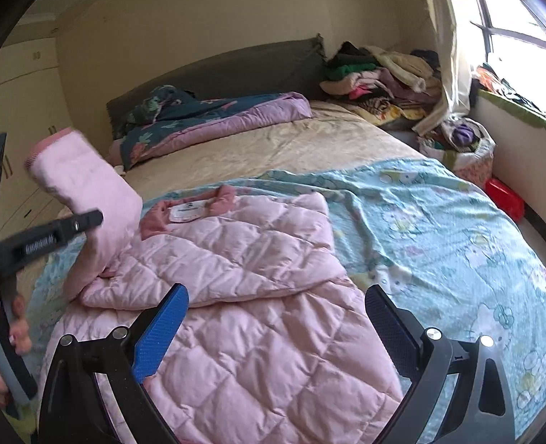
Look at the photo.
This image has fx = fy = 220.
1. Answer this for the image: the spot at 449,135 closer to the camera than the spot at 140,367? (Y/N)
N
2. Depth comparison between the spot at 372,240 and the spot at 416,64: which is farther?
the spot at 416,64
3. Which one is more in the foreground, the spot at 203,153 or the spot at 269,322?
the spot at 269,322
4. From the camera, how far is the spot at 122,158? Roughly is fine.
1169 mm
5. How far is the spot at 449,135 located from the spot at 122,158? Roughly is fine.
2087 mm
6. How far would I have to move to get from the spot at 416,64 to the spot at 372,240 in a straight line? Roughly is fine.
1700 mm
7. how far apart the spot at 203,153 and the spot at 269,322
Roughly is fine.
883 mm
